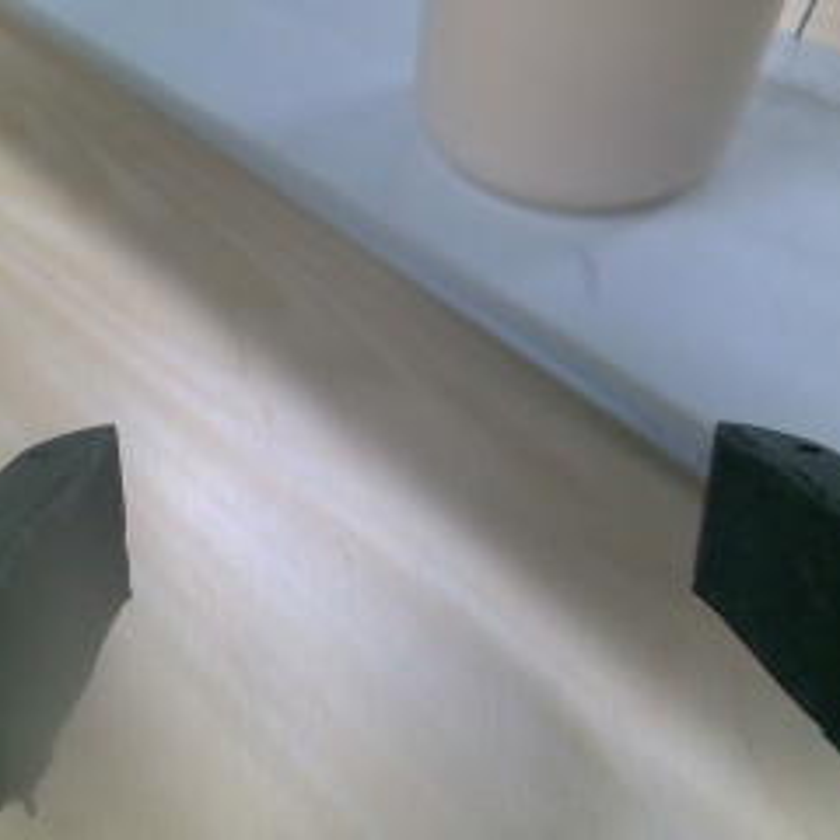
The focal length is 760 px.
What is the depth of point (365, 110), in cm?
22.2
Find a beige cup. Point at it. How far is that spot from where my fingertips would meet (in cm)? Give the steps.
Where the fingertips would meet: at (404, 477), depth ≈ 11.2 cm
Beige cup: at (593, 89), depth ≈ 16.9 cm
Ahead = object depth − fingertip depth = 16.9 − 11.2 = 5.7 cm
Right of the fingertips ≈ 4.7 cm
Down from the fingertips ≈ -8.3 cm
Total distance = √(ahead² + right² + down²) = √(5.7² + 4.7² + (-8.3)²) = 11.1 cm
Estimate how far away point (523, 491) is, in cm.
16.4
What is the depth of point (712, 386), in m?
0.159
